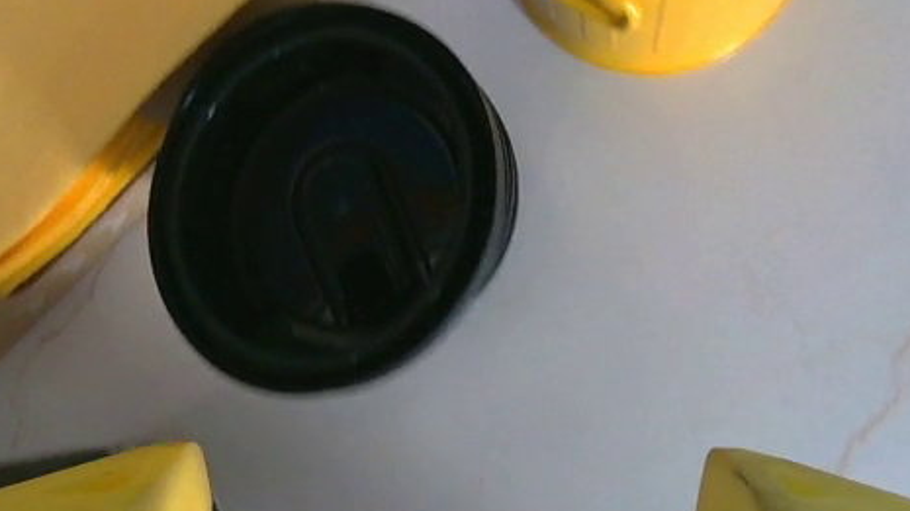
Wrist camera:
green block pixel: No green block in view
